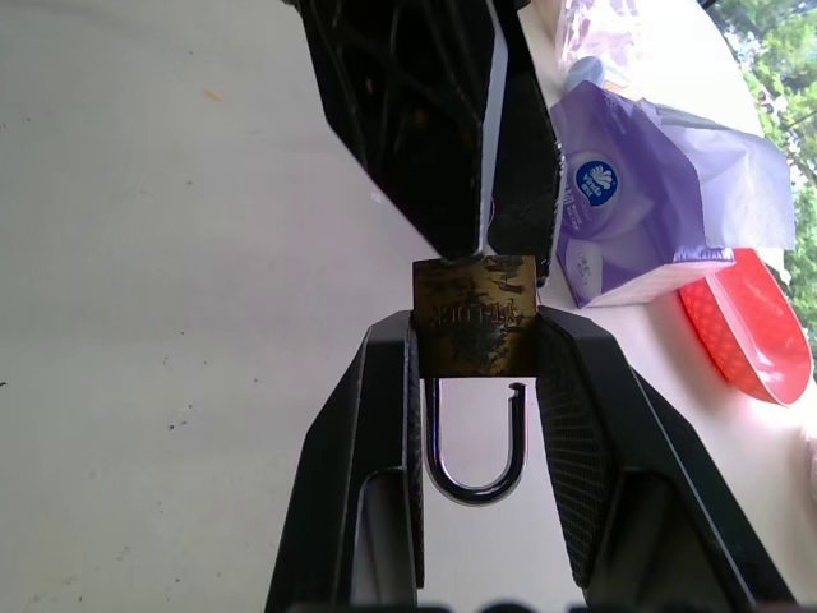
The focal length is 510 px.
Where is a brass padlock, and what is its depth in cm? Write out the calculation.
Pixel: (475, 309)
Opposite edges: (414, 317), (535, 315)
Size in pixels = √((535 − 414)² + (317 − 315)²) = 121 px
Actual size ≈ 2.3 cm
Distance = focal length × actual size / size in pixels = 510 × 2.3 / 121 = 9.7 cm
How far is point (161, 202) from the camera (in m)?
0.18
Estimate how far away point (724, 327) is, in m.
0.32
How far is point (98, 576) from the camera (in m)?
0.13
